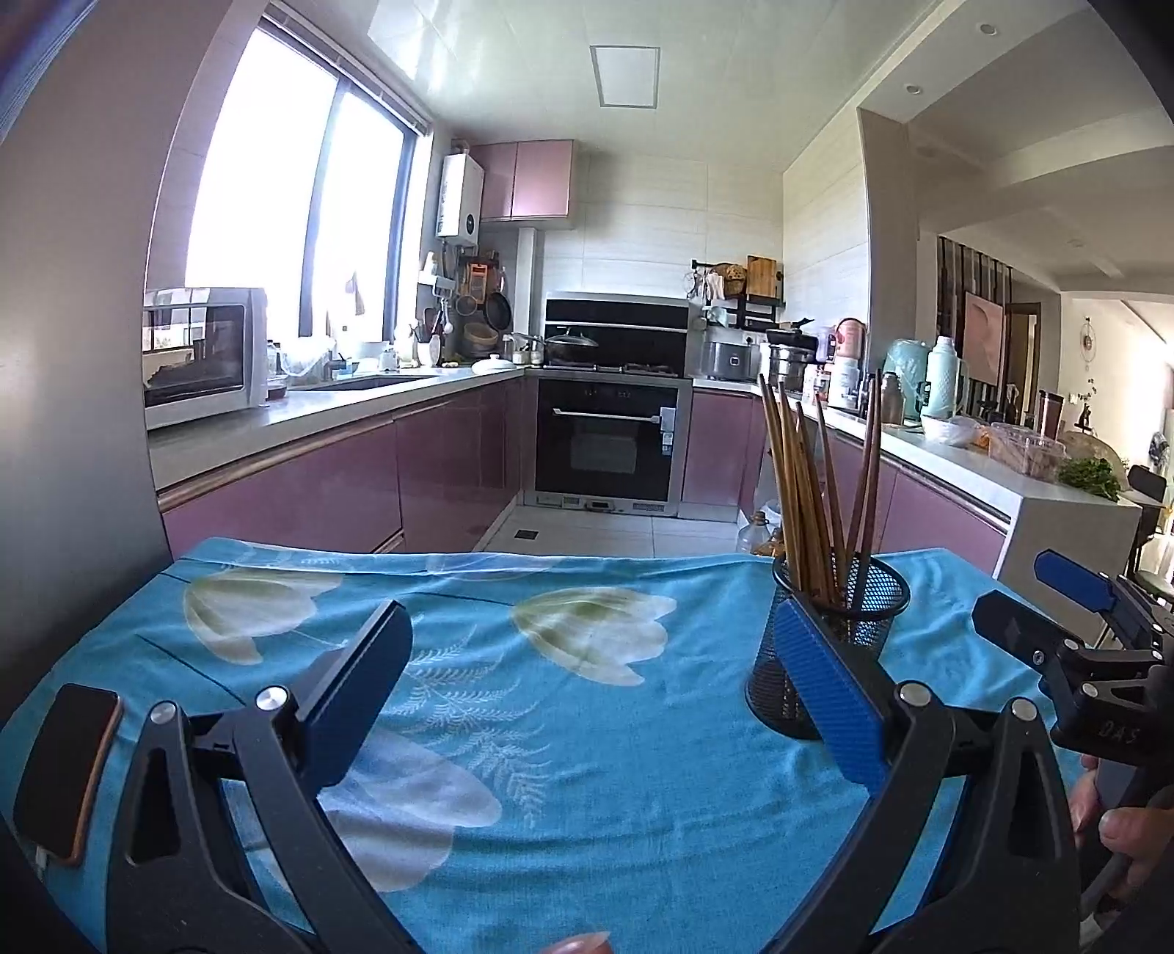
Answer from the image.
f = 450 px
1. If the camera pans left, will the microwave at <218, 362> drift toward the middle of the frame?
yes
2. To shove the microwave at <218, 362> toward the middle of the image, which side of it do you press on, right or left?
left
